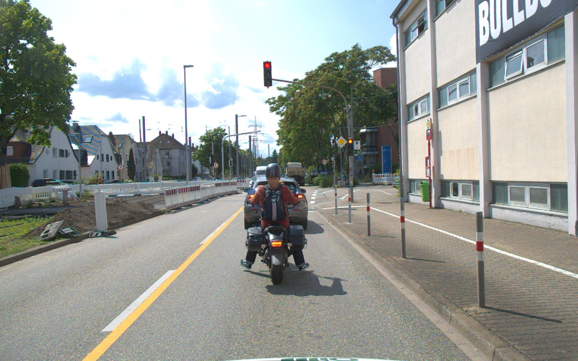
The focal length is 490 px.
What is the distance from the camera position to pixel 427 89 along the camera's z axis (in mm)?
19036

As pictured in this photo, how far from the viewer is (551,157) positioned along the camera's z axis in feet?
35.2

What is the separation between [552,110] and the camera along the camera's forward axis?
10.7 meters

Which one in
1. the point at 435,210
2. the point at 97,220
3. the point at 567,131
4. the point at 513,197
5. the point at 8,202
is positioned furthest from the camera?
the point at 8,202

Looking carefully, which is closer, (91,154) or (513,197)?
(513,197)

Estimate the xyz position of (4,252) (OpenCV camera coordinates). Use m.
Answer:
(-6.22, 1.53, 10.46)

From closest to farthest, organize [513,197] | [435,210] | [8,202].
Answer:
[513,197], [435,210], [8,202]

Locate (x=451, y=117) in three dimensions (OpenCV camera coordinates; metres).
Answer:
(5.44, -1.99, 16.75)

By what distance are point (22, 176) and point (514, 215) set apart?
4339 cm

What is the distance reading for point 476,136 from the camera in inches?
580

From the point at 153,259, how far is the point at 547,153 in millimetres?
8720

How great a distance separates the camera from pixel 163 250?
10.1m

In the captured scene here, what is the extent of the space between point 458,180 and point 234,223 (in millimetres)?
7614

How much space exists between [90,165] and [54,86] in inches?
2021

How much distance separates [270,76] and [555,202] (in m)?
15.2

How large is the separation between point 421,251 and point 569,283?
2914mm

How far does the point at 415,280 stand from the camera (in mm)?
6520

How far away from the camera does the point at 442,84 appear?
17.5 meters

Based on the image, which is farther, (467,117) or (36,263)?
(467,117)

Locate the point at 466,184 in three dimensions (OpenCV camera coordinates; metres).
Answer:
(5.61, 0.20, 15.75)

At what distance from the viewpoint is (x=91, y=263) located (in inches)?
351

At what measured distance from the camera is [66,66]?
2910cm

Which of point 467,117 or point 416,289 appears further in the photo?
point 467,117
